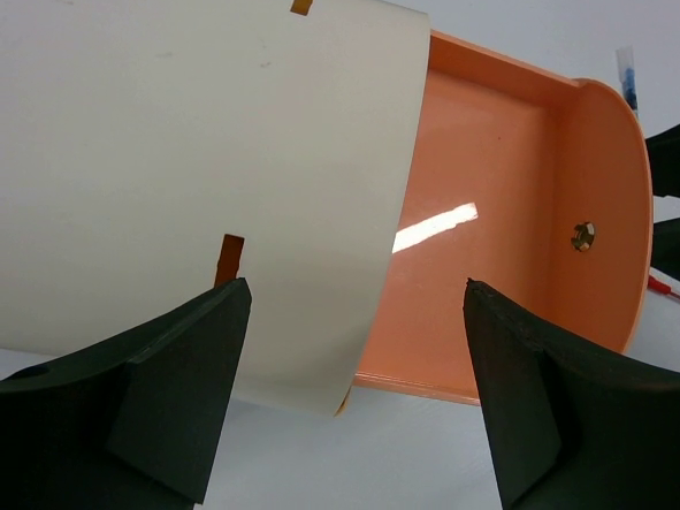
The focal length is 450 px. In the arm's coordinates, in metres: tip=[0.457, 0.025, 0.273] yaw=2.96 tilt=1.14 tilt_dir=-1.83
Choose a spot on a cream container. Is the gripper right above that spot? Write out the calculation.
Cream container: pixel (174, 130)
Going straight down, the gripper lands at: (346, 296)
Gap right in the image ≈ -0.063 m
Gap up in the image ≈ 0.056 m
Image right, in the arm's axes = (cos(yaw), sin(yaw)) = (cos(2.96), sin(2.96)) = (-0.984, 0.181)
Image up, in the arm's axes = (-sin(yaw), cos(yaw)) = (-0.181, -0.984)
Move = gap right × image right + gap up × image up = -0.063 × (-0.984, 0.181) + 0.056 × (-0.181, -0.984) = (0.052, -0.067) m
Goal = tip + move = (0.457, 0.025) + (0.052, -0.067) = (0.509, -0.042) m
Length of the move = √(0.052² + (-0.067)²) = 0.085 m
Lined up (within 0.02 m)? 0.085 ≥ 0.02, so no
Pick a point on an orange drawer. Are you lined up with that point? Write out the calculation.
Orange drawer: pixel (495, 188)
Going straight down, the gripper lands at: (346, 296)
Gap right in the image ≈ 0.095 m
Gap up in the image ≈ 0.073 m
Image right, in the arm's axes = (cos(yaw), sin(yaw)) = (cos(2.96), sin(2.96)) = (-0.984, 0.181)
Image up, in the arm's axes = (-sin(yaw), cos(yaw)) = (-0.181, -0.984)
Move = gap right × image right + gap up × image up = 0.095 × (-0.984, 0.181) + 0.073 × (-0.181, -0.984) = (-0.107, -0.055) m
Goal = tip + move = (0.457, 0.025) + (-0.107, -0.055) = (0.350, -0.030) m
Length of the move = √((-0.107)² + (-0.055)²) = 0.120 m
Lined up (within 0.02 m)? 0.120 ≥ 0.02, so no
